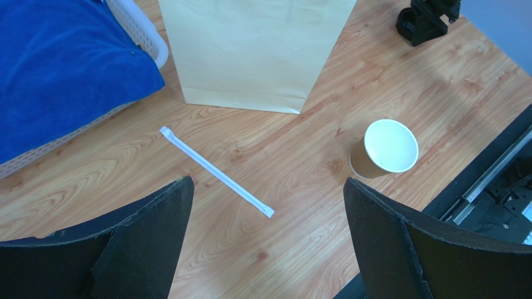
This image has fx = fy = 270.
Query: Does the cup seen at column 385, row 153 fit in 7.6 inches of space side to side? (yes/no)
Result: Yes
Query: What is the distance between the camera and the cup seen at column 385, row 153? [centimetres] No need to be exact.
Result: 43 centimetres
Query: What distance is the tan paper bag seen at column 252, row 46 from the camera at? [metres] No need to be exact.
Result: 0.34 metres
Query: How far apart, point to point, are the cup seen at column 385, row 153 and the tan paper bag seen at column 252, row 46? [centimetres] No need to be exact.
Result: 26 centimetres
